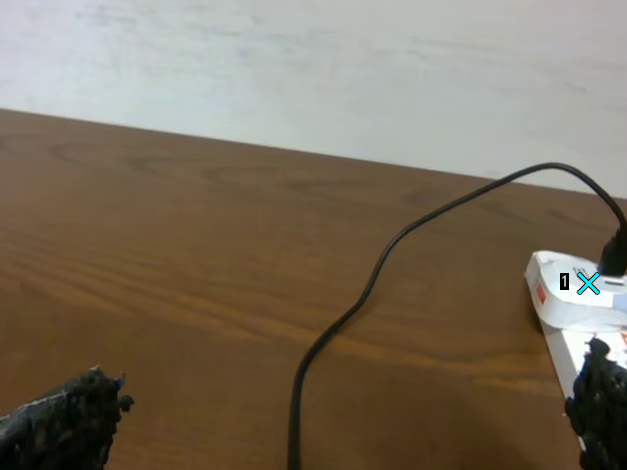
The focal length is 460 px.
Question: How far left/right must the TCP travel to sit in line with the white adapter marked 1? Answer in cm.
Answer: 17.5 right

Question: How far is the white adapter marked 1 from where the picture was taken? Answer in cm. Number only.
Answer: 31.5

